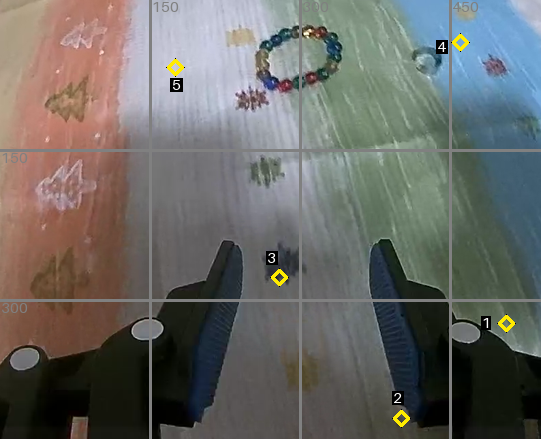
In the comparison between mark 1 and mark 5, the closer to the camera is mark 1.
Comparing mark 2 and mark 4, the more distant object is mark 4.
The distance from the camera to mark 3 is 222 mm.
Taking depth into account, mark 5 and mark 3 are 170 mm apart.
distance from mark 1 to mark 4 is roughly 217 mm
